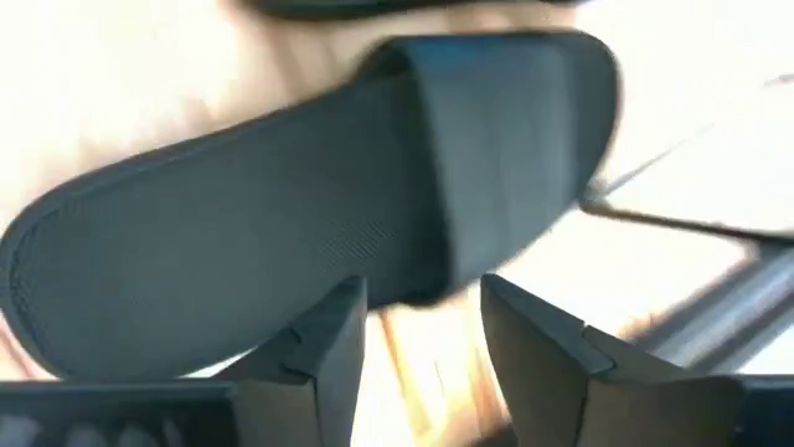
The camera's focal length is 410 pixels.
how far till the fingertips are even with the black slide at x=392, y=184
69 millimeters

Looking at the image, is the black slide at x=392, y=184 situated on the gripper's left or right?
left

